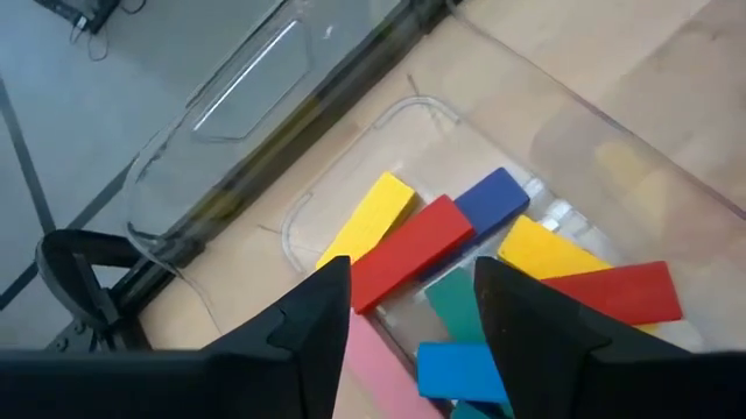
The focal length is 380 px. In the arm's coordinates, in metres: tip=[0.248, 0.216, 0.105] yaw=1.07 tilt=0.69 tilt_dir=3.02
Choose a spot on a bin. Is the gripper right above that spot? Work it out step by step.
Bin: pixel (291, 210)
Going straight down, the gripper lands at: (449, 298)
Offset right in the image ≈ -0.106 m
Offset up in the image ≈ 0.063 m
Image right, in the arm's axes = (cos(yaw), sin(yaw)) = (cos(1.07), sin(1.07)) = (0.480, 0.877)
Image up, in the arm's axes = (-sin(yaw), cos(yaw)) = (-0.877, 0.480)
Move = offset right × image right + offset up × image up = -0.106 × (0.480, 0.877) + 0.063 × (-0.877, 0.480) = (-0.106, -0.063) m
New position = tip + move = (0.248, 0.216) + (-0.106, -0.063) = (0.142, 0.153) m
Length of the move = √((-0.106)² + (-0.063)²) = 0.123 m
Lined up (within 0.02 m)? 0.123 ≥ 0.02, so no
